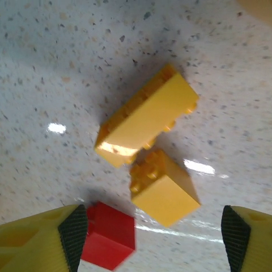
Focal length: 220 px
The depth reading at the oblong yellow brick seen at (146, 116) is 0.12 metres.
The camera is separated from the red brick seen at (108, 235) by 0.17 metres.
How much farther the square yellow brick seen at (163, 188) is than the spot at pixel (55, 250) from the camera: 0.07 metres.
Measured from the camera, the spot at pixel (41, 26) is 0.13 metres away.
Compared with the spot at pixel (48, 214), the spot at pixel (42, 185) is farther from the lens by 0.10 metres.
